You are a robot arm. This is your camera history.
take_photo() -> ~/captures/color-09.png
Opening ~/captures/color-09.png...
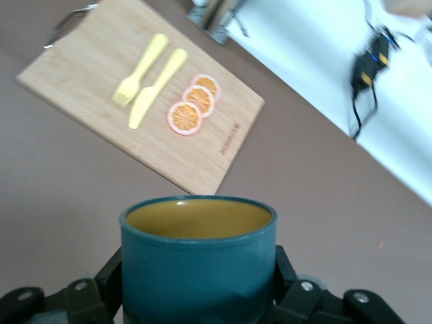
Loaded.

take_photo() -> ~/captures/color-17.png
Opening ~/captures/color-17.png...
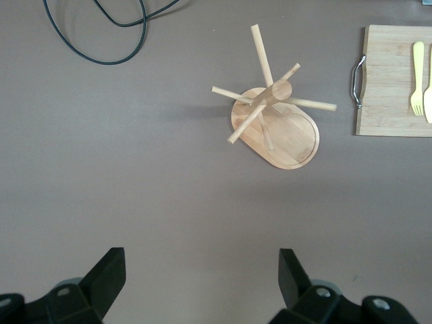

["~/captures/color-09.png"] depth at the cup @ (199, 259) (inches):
3.8
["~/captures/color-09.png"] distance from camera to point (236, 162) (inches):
18.9
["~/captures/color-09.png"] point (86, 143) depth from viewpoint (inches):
15.1
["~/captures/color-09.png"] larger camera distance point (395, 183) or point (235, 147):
point (395, 183)
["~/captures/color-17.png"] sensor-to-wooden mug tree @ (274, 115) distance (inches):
23.3
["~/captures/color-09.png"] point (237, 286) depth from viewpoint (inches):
4.0
